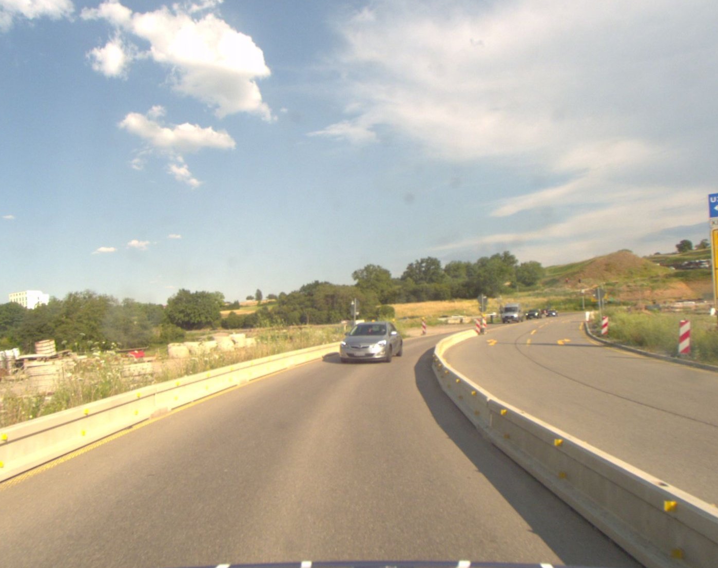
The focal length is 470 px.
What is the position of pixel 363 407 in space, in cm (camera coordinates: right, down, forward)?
(1, 235, 871)

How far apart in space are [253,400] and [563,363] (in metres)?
11.3

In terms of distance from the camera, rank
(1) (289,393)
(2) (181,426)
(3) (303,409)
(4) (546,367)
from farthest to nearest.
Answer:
(4) (546,367) > (1) (289,393) > (3) (303,409) > (2) (181,426)

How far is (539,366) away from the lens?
1571cm

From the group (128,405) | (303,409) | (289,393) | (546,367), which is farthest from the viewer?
(546,367)

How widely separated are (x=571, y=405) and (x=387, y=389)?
12.3 ft

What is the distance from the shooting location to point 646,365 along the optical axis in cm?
1540

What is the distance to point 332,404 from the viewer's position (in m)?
9.02

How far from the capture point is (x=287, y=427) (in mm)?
7062

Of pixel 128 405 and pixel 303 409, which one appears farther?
pixel 303 409

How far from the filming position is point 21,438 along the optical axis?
5.05 meters

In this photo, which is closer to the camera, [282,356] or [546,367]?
[546,367]

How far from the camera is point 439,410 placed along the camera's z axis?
27.6 ft

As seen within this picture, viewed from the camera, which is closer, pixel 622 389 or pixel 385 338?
pixel 622 389

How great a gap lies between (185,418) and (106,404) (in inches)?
52.1

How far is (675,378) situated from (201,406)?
11.6m

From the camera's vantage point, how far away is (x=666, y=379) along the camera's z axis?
12.4 meters

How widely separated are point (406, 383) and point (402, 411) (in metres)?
3.40

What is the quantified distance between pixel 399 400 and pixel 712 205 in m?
16.0

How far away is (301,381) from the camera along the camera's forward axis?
40.8 feet

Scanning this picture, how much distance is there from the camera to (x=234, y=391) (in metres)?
10.7

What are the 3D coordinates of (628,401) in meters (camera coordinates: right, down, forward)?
(5.08, 2.30, 9.49)

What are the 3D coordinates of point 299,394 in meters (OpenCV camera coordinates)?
(-1.42, 2.53, 10.33)
